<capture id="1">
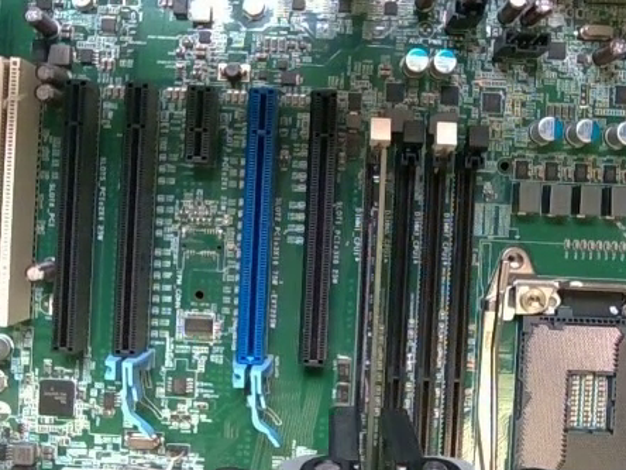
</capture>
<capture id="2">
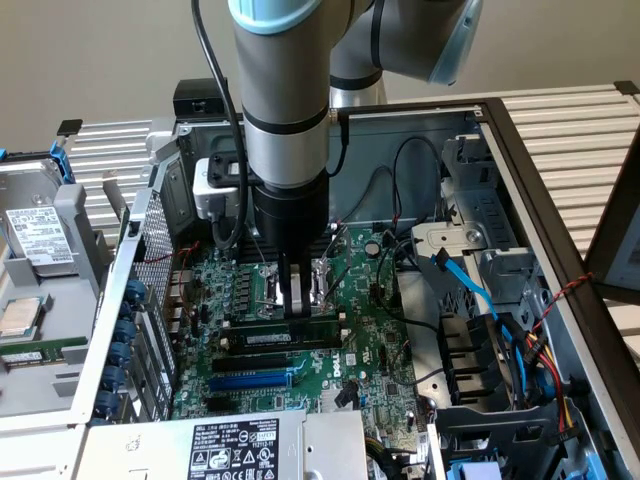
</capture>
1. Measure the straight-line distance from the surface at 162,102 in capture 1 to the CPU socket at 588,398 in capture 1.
about 7.0 inches
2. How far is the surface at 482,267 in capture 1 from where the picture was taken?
about 7.5 inches
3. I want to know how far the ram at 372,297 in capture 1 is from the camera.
about 7.5 inches
